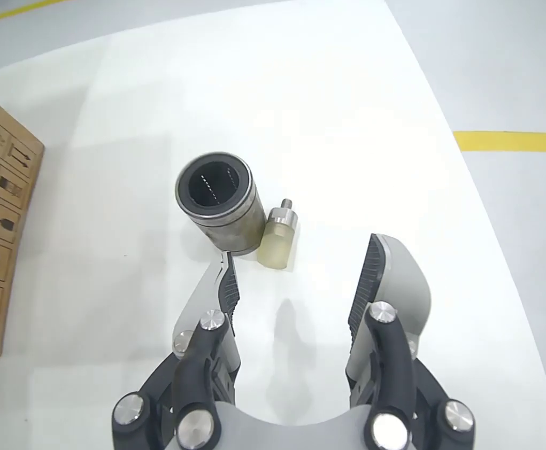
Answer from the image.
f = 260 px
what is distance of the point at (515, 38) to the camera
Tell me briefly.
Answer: Estimated at 1221 millimetres.
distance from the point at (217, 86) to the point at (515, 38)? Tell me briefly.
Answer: Around 1845 millimetres.
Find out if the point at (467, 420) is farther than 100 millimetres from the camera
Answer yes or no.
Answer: no
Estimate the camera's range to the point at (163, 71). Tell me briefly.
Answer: It's about 339 millimetres away.
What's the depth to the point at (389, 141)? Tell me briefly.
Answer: The depth is 258 millimetres.
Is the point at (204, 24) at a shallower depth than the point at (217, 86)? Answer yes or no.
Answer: no
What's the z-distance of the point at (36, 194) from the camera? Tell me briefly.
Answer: Close to 283 millimetres.
